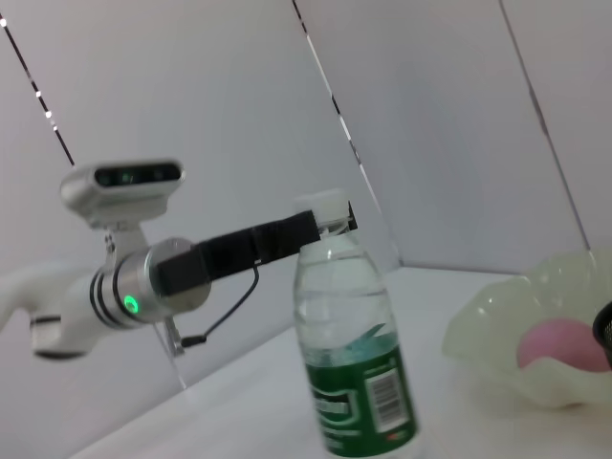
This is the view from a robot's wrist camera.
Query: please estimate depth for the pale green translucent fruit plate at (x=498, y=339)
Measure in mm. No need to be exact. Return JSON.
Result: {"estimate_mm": 520}
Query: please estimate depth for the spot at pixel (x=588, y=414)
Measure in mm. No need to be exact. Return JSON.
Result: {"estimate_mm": 421}
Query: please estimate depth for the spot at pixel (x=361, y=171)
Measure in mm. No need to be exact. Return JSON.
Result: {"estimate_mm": 962}
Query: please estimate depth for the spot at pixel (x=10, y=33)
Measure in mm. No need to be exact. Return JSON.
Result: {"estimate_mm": 764}
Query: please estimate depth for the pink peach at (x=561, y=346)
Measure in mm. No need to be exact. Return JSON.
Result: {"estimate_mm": 422}
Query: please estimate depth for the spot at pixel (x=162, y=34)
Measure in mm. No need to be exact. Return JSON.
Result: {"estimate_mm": 832}
